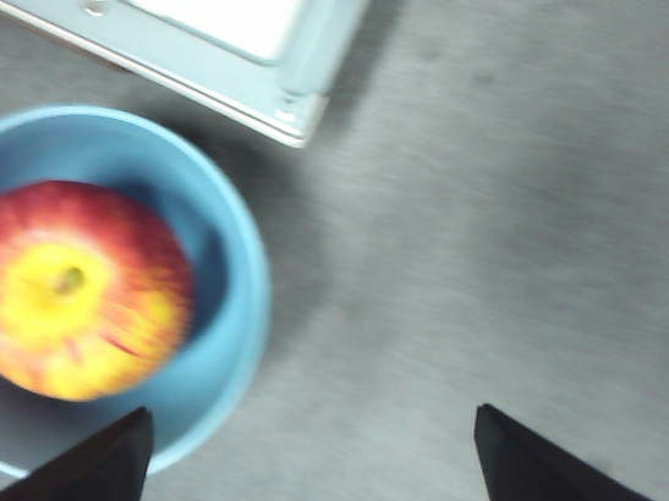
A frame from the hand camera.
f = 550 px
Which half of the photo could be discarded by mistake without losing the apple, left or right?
Right.
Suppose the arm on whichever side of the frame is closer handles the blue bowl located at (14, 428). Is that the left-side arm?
Yes.
